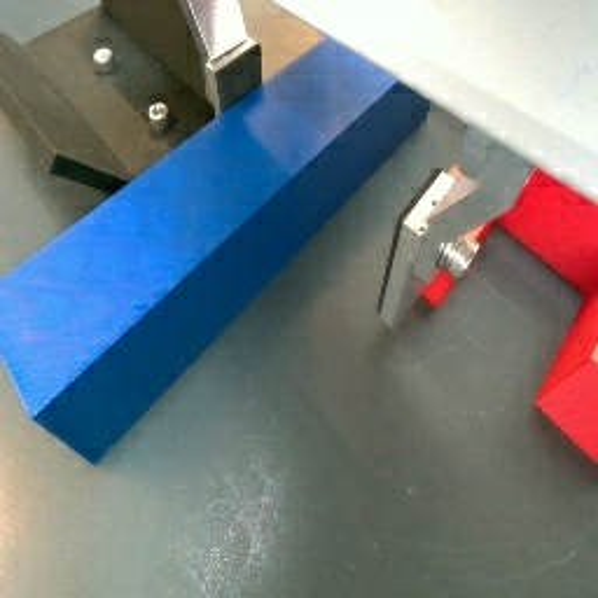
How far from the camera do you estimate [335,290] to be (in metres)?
0.152

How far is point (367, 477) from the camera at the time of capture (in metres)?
0.123

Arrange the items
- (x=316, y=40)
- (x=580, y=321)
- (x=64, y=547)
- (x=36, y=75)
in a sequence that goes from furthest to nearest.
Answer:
(x=316, y=40)
(x=36, y=75)
(x=580, y=321)
(x=64, y=547)

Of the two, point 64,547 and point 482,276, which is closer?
point 64,547

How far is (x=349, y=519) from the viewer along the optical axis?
0.117 meters

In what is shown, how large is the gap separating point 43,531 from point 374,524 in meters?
0.105

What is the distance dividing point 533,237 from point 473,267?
2.9cm

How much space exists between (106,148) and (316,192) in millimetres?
101

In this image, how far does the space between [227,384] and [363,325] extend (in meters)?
0.056

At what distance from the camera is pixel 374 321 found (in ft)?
0.481

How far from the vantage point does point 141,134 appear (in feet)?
0.582

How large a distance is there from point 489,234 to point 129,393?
0.158 meters

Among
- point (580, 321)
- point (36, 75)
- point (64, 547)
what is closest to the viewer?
point (64, 547)

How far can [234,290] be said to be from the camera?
0.441 ft

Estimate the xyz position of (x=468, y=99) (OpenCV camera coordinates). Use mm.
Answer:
(32, -27, 66)

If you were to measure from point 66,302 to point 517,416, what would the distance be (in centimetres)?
15.6

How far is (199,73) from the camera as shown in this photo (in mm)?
179

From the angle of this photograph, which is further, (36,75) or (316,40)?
(316,40)

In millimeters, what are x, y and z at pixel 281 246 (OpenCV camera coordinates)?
(-4, -16, 146)

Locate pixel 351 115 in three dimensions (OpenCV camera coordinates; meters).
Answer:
(0.023, -0.054, 0.143)

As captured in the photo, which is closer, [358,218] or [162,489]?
[162,489]

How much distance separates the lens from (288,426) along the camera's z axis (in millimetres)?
129

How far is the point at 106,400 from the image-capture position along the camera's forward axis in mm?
109
